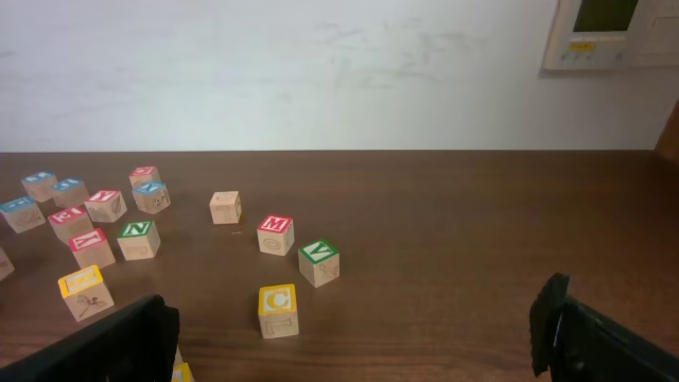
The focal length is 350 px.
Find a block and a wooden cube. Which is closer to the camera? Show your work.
Block: pixel (277, 229), depth ≈ 36.8 cm
Wooden cube: pixel (279, 323), depth ≈ 28.1 cm
Compare the depths: 28.1 < 36.8
Answer: wooden cube
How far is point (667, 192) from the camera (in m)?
0.49
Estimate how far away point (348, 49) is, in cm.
54.2
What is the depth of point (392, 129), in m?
0.61
